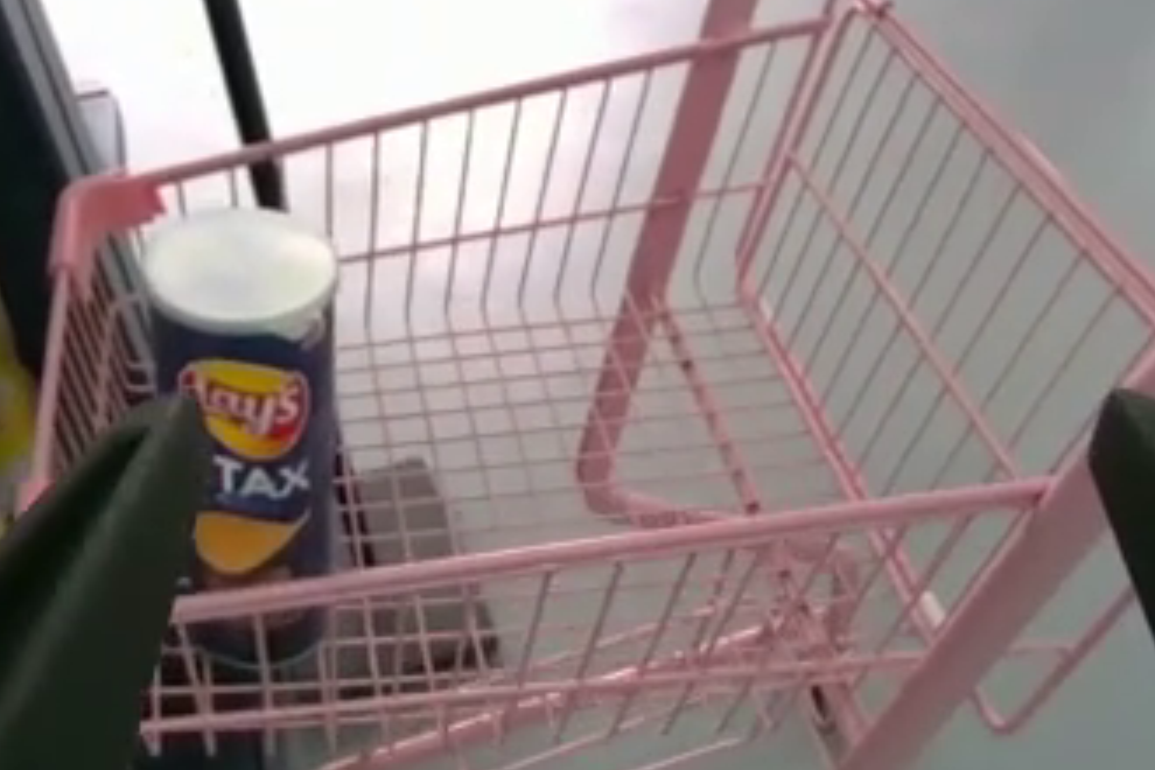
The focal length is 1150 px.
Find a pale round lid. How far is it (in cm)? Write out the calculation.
Location: (236, 264)
Endpoints: (141, 265), (337, 274)
Size in pixels = sqrt((337 - 141)^2 + (274 - 265)^2) = 196 px
True size: about 6.7 cm
Depth = focal length * true size / size in pixels = 1150 * 6.7 / 196 = 39.3 cm
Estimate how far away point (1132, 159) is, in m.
2.003
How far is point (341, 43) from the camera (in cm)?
214.7
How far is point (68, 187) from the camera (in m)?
0.598
